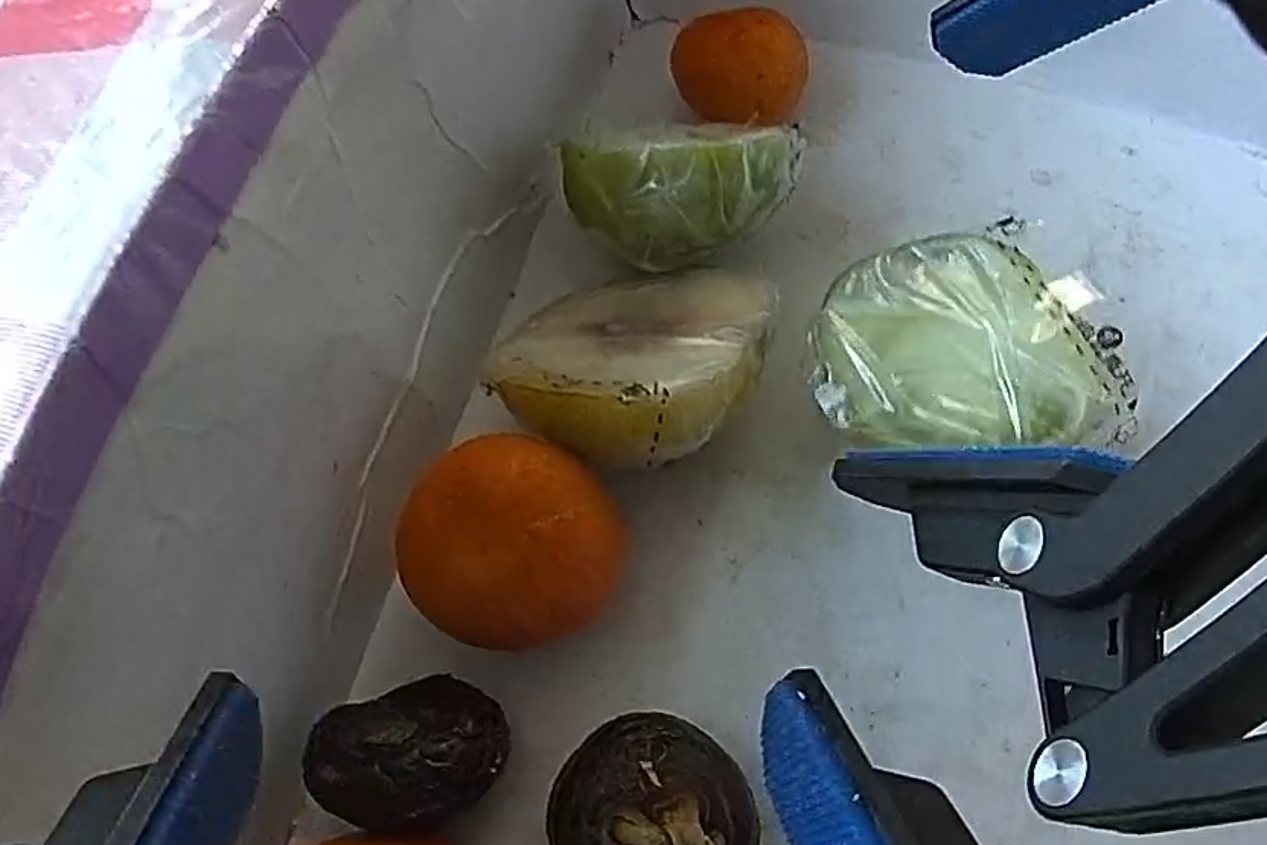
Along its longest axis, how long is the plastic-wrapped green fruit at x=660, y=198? Approx. 0.050 m.
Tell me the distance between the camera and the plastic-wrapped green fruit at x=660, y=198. Approx. 0.194 m.
